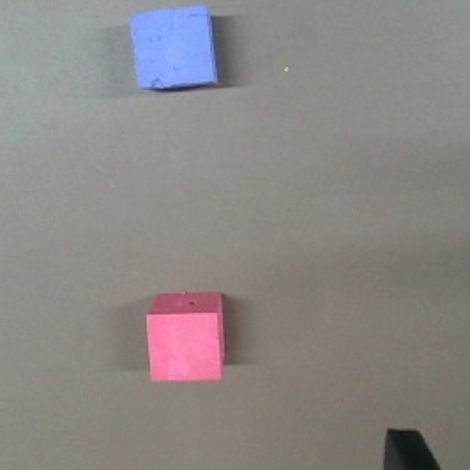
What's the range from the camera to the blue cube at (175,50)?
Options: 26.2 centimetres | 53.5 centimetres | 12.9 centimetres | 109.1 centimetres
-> 53.5 centimetres
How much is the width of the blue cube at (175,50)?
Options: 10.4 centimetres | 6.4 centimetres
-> 6.4 centimetres
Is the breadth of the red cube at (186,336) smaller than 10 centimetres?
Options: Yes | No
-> Yes
